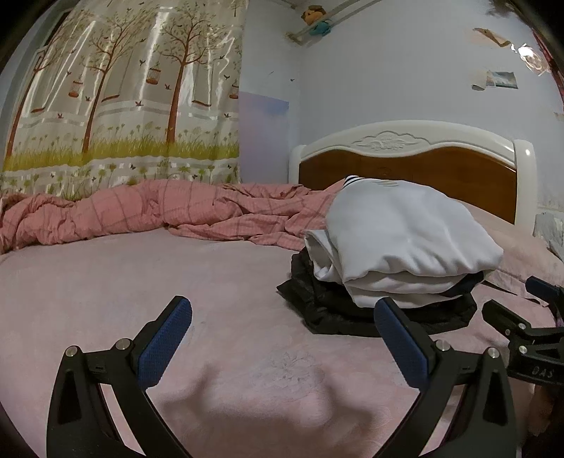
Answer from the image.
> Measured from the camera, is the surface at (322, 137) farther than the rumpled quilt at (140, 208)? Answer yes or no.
yes
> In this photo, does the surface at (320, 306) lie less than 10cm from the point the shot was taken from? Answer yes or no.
no
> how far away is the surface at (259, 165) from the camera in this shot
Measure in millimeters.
Close to 1358mm.
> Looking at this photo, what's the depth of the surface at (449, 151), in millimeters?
642mm or so.
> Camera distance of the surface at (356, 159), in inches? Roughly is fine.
The camera is 41in from the surface at (356, 159).
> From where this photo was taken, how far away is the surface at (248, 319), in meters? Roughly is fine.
It's roughly 0.30m from the lens.
